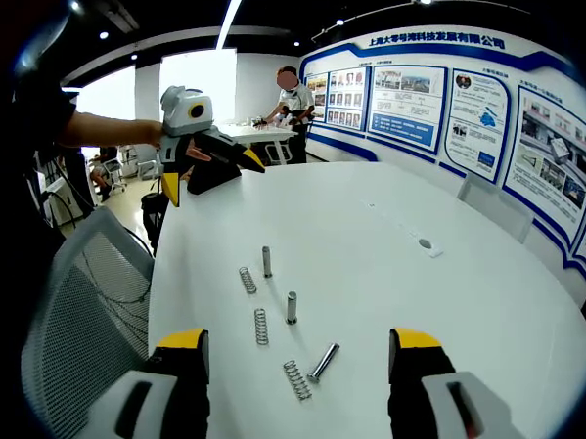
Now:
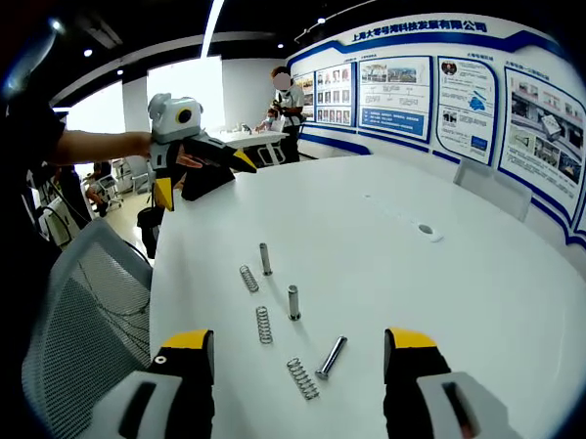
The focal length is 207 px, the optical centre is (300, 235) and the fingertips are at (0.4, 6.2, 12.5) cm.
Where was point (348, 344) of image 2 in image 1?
[340, 351]
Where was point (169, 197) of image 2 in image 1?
[175, 192]
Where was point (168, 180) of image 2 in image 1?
[176, 175]
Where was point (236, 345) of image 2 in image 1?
[233, 344]
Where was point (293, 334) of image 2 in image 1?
[288, 338]
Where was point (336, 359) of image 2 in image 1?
[327, 364]
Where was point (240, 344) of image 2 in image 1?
[237, 344]
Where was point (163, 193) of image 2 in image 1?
[170, 187]
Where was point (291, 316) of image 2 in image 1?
[287, 320]
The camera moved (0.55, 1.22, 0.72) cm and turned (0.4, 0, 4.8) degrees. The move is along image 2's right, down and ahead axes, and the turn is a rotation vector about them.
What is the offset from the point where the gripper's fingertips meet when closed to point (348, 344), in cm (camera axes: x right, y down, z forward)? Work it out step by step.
In image 1: (340, 351)
Lens distortion: too large to triangulate
Depth ≈ 22.6 cm
Right of the camera ≈ 6.0 cm
Down from the camera ≈ 13.5 cm
From the fingertips = (right, down, depth) - fingertips = (6.0, 13.5, 22.6) - (0.4, 6.2, 12.5) = (5.6, 7.3, 10.1) cm
Between the fingers? no
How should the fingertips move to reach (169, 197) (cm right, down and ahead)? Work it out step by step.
In image 1: (175, 192)
Lens distortion: too large to triangulate
Depth ≈ 21.0 cm
Right of the camera ≈ -15.6 cm
Down from the camera ≈ -4.5 cm
From the fingertips = (right, down, depth) - fingertips = (-15.6, -4.5, 21.0) - (0.4, 6.2, 12.5) = (-16.0, -10.7, 8.5) cm
Between the fingers? no
